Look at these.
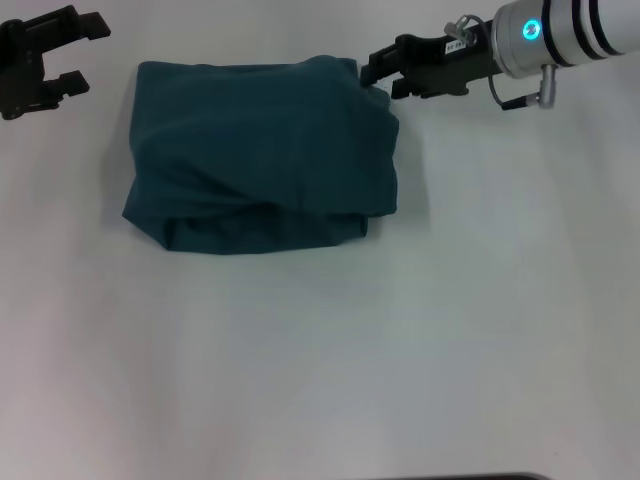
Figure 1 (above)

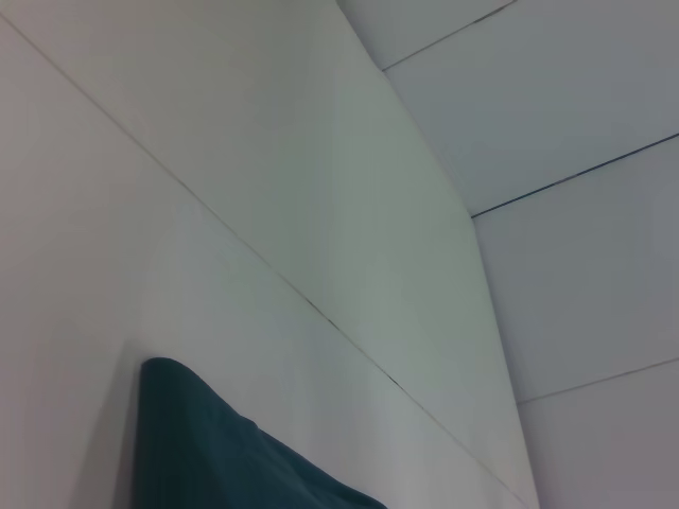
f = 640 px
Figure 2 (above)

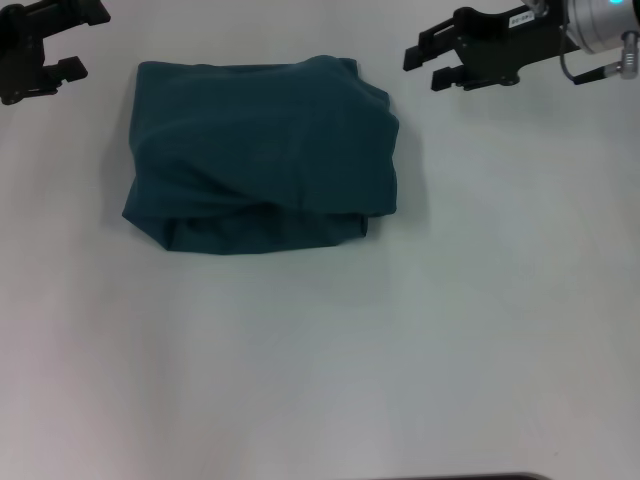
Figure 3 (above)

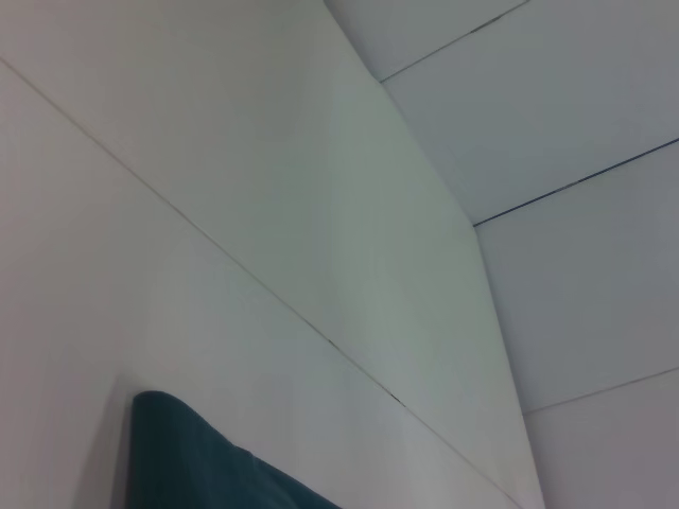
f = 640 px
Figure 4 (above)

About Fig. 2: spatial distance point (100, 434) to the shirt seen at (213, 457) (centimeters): 5
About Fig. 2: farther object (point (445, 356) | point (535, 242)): point (535, 242)
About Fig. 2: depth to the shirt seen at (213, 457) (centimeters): 29
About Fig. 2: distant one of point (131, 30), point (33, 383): point (131, 30)
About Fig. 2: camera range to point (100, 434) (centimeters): 27
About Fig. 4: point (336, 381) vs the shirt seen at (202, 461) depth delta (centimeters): 20
